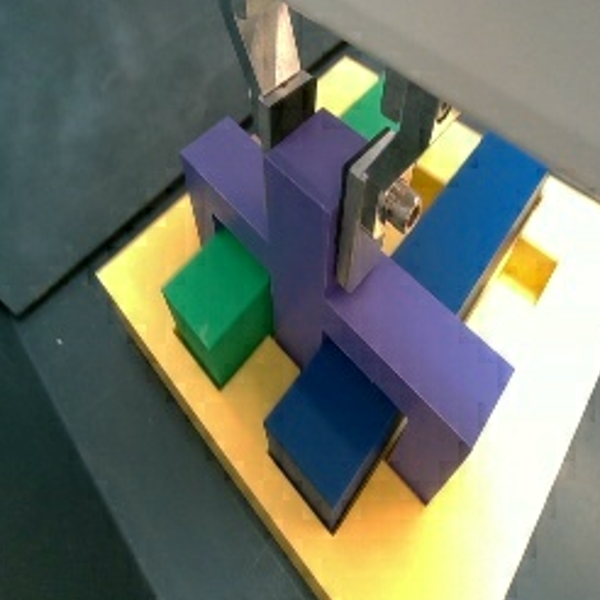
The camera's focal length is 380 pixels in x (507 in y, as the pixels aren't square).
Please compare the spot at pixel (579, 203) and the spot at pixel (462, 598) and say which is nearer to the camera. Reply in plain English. the spot at pixel (462, 598)
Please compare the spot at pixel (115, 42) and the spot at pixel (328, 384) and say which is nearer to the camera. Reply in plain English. the spot at pixel (328, 384)
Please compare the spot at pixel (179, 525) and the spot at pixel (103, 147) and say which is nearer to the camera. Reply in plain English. the spot at pixel (179, 525)
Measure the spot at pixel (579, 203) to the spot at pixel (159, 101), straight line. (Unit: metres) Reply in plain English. approx 0.309 m
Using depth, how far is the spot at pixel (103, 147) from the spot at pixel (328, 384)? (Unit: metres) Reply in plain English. I get 0.247 m.
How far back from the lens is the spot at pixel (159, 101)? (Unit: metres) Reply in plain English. That's 0.317 m.
